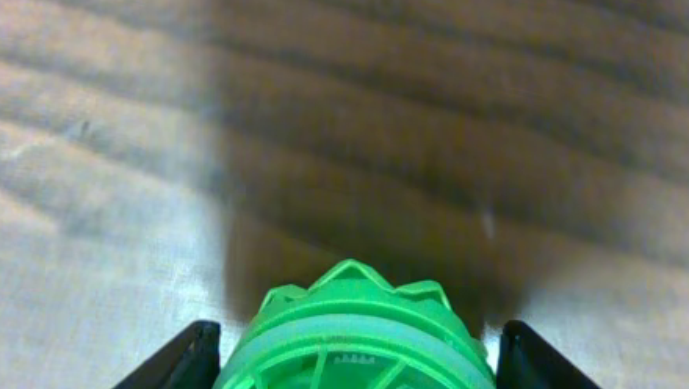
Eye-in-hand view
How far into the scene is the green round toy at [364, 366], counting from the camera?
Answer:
~3.0 inches
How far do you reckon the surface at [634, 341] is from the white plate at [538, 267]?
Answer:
I don't see any white plate in this image.
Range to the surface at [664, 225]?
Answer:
~3.7 inches
